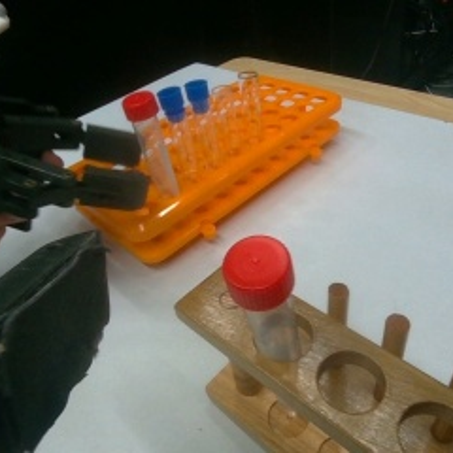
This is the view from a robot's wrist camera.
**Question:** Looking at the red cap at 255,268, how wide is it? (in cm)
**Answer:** 2.0 cm

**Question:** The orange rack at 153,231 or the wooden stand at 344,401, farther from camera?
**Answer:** the orange rack

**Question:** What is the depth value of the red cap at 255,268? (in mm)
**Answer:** 118 mm

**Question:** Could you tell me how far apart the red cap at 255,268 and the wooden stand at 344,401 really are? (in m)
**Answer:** 0.058 m

